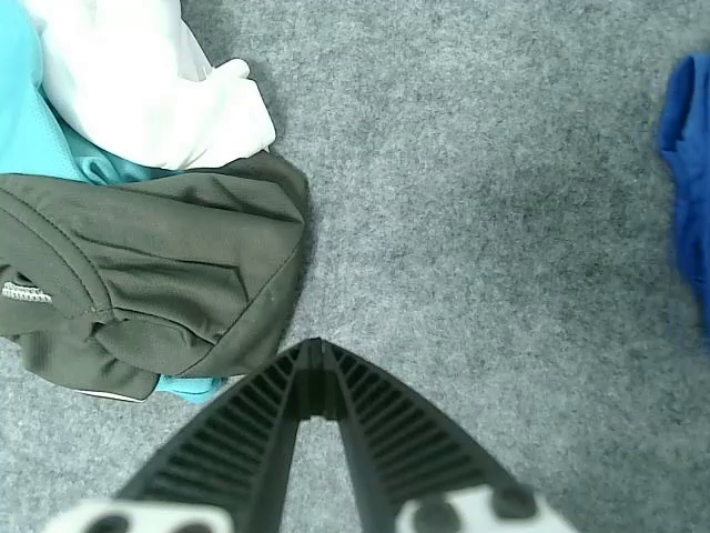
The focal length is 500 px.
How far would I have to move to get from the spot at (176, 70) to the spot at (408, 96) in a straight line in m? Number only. 0.109
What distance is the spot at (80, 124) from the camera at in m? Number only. 0.216
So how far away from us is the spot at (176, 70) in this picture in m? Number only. 0.223
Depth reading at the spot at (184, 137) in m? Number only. 0.223
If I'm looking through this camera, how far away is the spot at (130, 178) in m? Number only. 0.221
